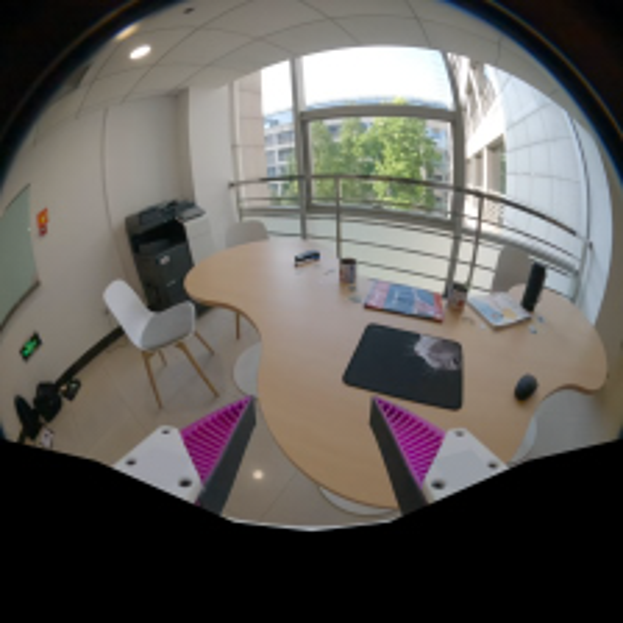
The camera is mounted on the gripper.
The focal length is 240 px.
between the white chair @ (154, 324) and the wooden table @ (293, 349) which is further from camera The white chair is the farther one.
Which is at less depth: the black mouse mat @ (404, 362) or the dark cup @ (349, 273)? The black mouse mat is closer.
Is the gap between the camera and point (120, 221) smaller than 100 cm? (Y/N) N
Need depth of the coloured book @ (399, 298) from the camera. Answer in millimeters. I'd say 835 mm.
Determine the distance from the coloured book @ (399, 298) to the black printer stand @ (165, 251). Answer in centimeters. It's about 178.4 cm.
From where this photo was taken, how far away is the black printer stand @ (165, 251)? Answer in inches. About 66.3 in from the camera.
